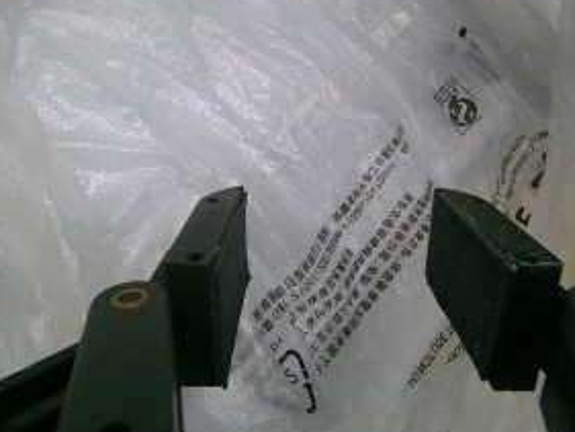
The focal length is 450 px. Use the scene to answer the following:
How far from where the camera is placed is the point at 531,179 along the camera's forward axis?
0.199 metres

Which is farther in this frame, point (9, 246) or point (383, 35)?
point (383, 35)

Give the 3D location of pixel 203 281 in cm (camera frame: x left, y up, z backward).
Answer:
(1.4, -1.1, -7.5)

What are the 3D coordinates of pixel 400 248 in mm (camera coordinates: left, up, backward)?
(-39, -11, -153)

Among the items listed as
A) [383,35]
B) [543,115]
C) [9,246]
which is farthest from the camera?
[543,115]

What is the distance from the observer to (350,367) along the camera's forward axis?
5.13 inches

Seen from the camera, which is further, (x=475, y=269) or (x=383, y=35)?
(x=383, y=35)

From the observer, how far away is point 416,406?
0.134 m

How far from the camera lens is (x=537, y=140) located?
0.689 ft

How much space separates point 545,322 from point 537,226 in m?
0.125

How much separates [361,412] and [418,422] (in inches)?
0.81

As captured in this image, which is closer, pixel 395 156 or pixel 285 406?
pixel 285 406

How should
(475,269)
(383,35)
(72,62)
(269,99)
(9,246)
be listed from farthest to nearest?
(383,35), (269,99), (72,62), (9,246), (475,269)

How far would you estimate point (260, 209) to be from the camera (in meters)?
0.136

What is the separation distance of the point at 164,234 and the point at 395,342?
0.256ft

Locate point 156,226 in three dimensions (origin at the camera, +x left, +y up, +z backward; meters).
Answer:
(0.035, -0.003, -0.120)

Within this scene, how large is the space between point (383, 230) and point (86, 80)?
0.103m

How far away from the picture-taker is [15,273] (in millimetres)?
102

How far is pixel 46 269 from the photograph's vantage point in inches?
4.16

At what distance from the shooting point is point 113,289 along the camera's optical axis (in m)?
0.074

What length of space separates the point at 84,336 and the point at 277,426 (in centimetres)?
7.0

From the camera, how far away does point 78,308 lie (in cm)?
10.5

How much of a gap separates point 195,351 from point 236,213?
0.101 feet
